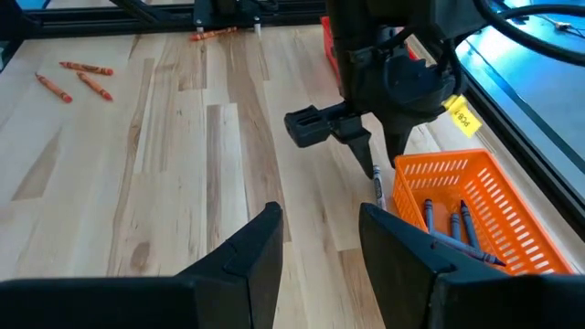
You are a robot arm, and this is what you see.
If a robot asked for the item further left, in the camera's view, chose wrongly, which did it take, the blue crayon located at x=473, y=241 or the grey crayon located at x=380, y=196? The blue crayon.
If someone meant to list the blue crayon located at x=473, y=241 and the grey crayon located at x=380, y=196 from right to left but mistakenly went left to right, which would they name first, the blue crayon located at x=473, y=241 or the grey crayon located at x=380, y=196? The grey crayon.
